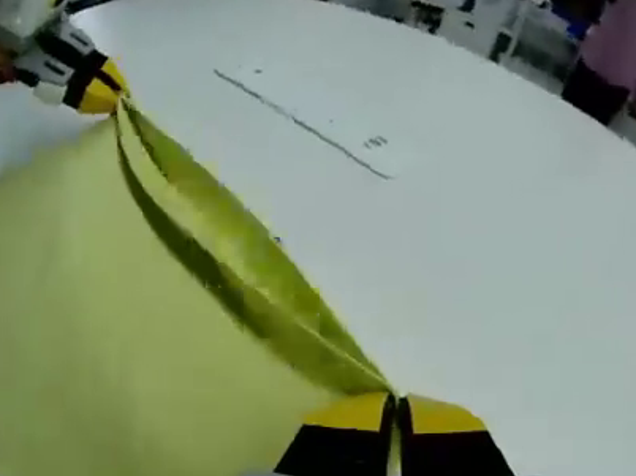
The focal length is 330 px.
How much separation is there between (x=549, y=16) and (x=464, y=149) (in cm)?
196.4

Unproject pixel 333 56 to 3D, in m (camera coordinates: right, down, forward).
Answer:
(0.012, -0.278, 0.462)

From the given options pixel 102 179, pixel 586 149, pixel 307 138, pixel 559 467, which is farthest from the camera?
pixel 586 149

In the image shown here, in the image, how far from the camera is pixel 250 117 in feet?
0.992

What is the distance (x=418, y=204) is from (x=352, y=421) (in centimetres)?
17.9

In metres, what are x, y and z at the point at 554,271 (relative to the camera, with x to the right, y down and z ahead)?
(0.170, 0.025, 0.200)

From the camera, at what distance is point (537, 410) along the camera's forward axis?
0.427ft

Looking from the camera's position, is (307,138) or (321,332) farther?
(307,138)

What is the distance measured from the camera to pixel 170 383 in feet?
0.425

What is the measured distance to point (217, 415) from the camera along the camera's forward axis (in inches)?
4.85

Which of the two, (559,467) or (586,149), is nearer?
(559,467)

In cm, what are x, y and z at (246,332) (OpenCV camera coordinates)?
(-3.4, 4.3, 14.9)

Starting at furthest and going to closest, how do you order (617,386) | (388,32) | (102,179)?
(388,32), (102,179), (617,386)

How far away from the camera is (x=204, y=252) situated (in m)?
0.172

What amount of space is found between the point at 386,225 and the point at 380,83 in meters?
0.270

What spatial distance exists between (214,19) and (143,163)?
0.608 meters

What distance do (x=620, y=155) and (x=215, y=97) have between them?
64.4 centimetres

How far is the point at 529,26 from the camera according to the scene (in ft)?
4.655

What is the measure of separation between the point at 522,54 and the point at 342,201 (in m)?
2.057

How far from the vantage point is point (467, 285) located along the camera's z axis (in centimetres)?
18.7

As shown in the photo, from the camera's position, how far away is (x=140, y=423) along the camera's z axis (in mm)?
117

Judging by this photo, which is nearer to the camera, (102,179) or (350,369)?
(350,369)

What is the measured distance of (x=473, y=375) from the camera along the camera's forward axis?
147mm
